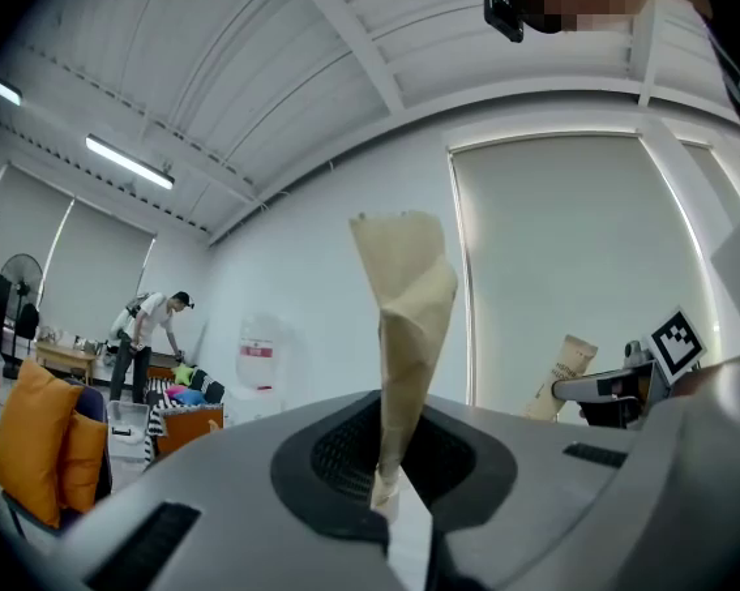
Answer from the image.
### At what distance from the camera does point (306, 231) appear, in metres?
1.611m

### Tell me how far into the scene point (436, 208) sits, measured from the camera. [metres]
0.987m

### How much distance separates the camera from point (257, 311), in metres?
1.672m

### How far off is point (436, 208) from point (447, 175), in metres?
0.261m

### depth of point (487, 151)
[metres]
1.108m

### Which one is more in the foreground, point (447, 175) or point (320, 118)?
Point (447, 175)

